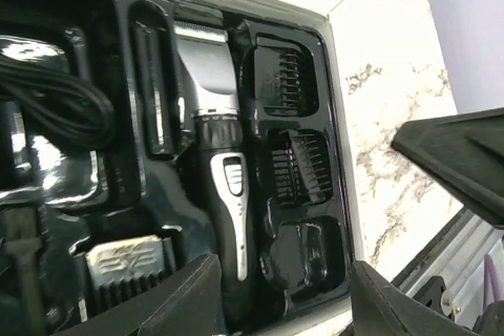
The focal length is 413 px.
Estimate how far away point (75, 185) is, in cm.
19.3
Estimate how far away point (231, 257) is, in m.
0.240
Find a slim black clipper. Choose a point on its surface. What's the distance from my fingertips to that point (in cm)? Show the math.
Where the fingertips would meet: pixel (280, 270), depth ≈ 14.9 cm
Slim black clipper: pixel (217, 172), depth ≈ 23.3 cm
Forward = object depth − fingertip depth = 23.3 − 14.9 = 8.4 cm
Right of the fingertips ≈ -4.0 cm
Down from the fingertips ≈ -4.5 cm
Straight-line distance = √(forward² + right² + down²) = √(8.4² + (-4.0)² + (-4.5)²) = 10.3 cm
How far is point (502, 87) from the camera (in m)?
0.539
